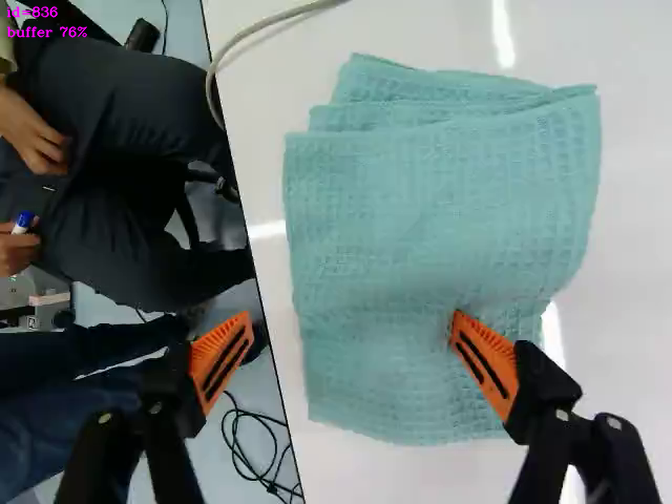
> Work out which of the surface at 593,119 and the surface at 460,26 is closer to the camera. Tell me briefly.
The surface at 593,119 is nearer.
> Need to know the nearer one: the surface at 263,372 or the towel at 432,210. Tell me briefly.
Looks like the towel at 432,210.
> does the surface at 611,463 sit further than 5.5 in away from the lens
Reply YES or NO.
NO
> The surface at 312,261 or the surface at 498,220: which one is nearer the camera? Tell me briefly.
Going with the surface at 498,220.
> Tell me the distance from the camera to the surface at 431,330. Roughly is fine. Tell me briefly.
The surface at 431,330 sits about 6 in away.
